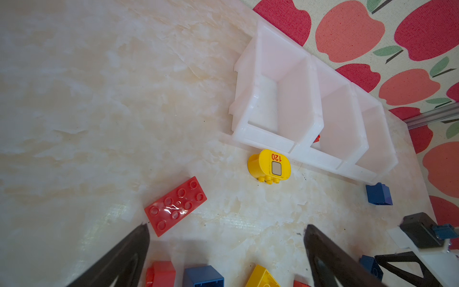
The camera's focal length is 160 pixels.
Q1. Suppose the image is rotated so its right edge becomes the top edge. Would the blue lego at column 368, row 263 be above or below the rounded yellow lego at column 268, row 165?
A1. above

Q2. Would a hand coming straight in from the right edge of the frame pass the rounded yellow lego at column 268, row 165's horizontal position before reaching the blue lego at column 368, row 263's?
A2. no

